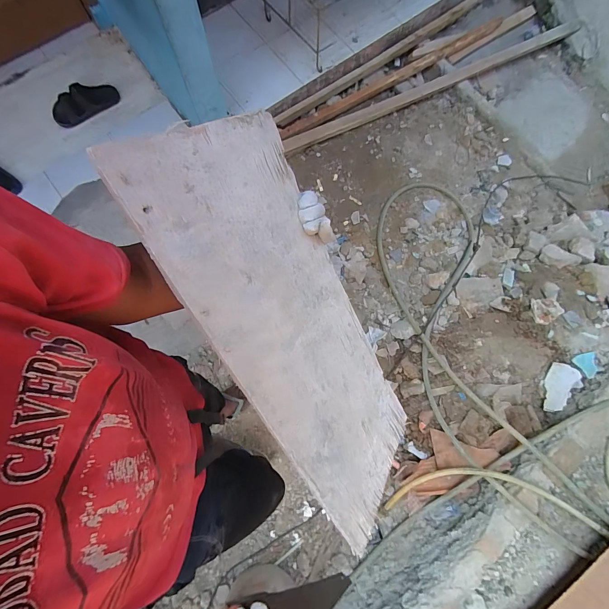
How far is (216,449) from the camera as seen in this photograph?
584 mm

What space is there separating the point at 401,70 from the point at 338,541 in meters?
2.24

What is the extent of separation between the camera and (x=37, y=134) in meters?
1.43

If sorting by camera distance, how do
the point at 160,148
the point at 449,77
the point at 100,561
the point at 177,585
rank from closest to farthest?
the point at 100,561
the point at 160,148
the point at 177,585
the point at 449,77

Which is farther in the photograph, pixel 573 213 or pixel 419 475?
pixel 573 213

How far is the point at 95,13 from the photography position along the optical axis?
1.47 m

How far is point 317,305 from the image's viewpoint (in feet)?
1.85

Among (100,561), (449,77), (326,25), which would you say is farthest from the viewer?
(449,77)

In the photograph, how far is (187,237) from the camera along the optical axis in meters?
0.38

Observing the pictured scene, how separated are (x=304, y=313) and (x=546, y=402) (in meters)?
1.32

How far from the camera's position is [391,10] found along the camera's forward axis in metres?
1.65

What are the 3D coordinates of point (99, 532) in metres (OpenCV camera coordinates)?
(-0.173, 0.193, 0.273)

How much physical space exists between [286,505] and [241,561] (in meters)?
0.27

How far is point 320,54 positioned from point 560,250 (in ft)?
4.83

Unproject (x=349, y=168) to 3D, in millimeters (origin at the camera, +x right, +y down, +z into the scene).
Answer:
(226, -682, 1621)

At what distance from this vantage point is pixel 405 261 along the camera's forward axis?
152.8cm

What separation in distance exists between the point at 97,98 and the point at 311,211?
1.53 meters

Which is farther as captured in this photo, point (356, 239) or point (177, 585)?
point (356, 239)

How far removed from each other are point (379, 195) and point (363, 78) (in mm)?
678

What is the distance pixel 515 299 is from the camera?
147.1cm

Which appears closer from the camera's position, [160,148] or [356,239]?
[160,148]

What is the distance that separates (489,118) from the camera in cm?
178.5

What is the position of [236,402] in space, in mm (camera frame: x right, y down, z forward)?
(-282, 407, 1348)
